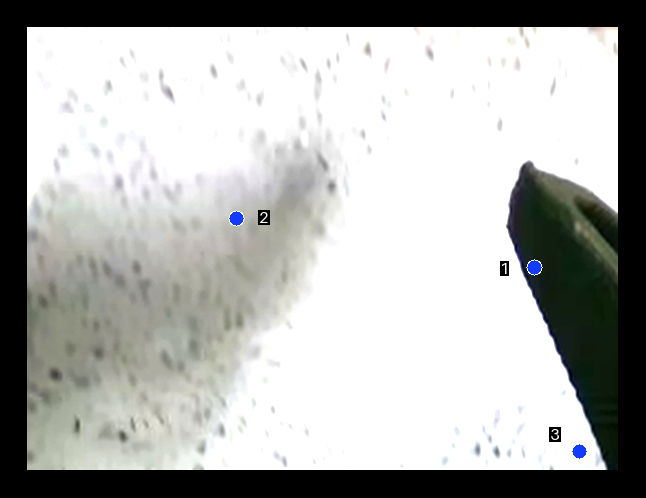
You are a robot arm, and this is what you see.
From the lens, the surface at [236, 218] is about 7.0 in away.
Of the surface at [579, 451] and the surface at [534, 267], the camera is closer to the surface at [534, 267].
